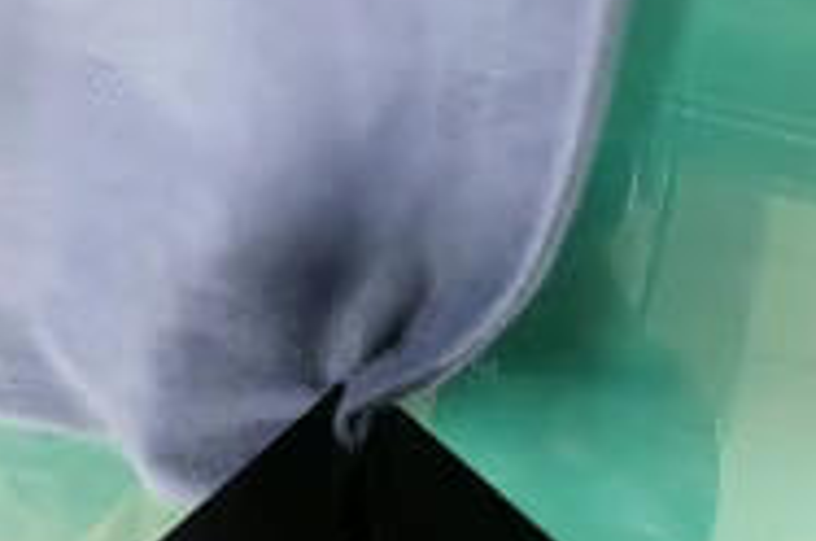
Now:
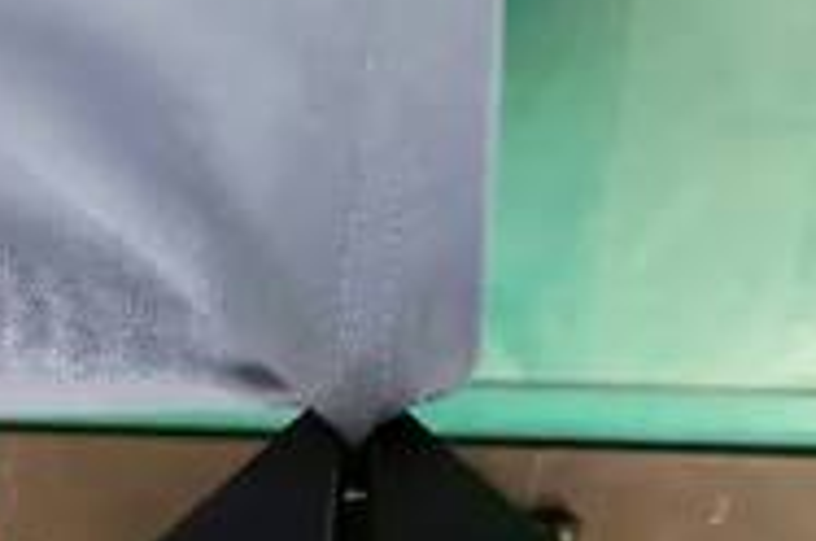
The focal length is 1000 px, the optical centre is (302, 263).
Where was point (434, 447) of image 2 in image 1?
on the gripper
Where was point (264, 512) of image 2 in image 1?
on the gripper
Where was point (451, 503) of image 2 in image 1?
on the gripper
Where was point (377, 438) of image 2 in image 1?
on the gripper
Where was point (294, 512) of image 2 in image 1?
on the gripper
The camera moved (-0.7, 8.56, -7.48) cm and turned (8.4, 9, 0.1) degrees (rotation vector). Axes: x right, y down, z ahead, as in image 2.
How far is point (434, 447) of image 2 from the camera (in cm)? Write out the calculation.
In image 1: it moves with the camera, so can't triangulate
Depth: about 14.0 cm
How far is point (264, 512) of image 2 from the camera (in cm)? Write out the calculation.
In image 1: it moves with the camera, so can't triangulate
Depth: about 11.8 cm
